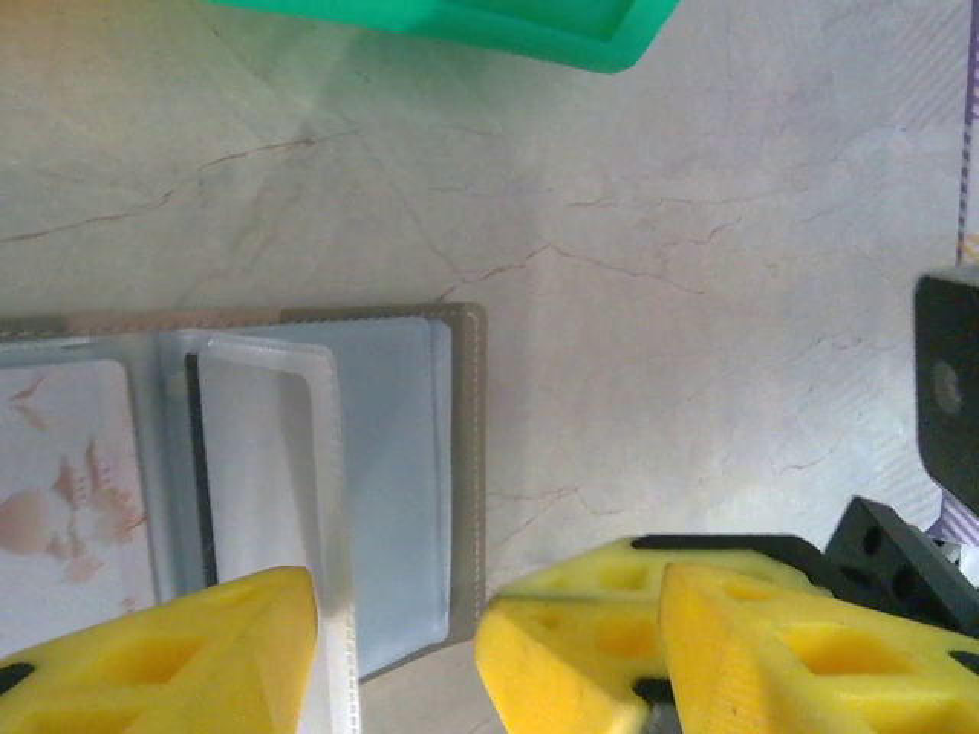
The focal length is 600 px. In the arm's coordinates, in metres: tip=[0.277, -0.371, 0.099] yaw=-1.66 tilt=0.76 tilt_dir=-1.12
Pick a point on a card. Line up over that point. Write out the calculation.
Card: at (77, 569)
Spot straight below the gripper: (292, 487)
Error right in the picture ≈ -0.048 m
Error up in the picture ≈ -0.006 m
Picture right, in the arm's axes = (cos(yaw), sin(yaw)) = (cos(-1.66), sin(-1.66)) = (-0.089, -0.996)
Picture up, in the arm's axes = (-sin(yaw), cos(yaw)) = (0.996, -0.089)
Move = error right × picture right + error up × picture up = -0.048 × (-0.089, -0.996) + (-0.006) × (0.996, -0.089) = (-0.002, 0.048) m
Goal = tip + move = (0.277, -0.371) + (-0.002, 0.048) = (0.275, -0.323) m
Distance to move = √((-0.002)² + 0.048²) = 0.048 m
Lined up already (within 0.02 m)? 0.048 ≥ 0.02, so no
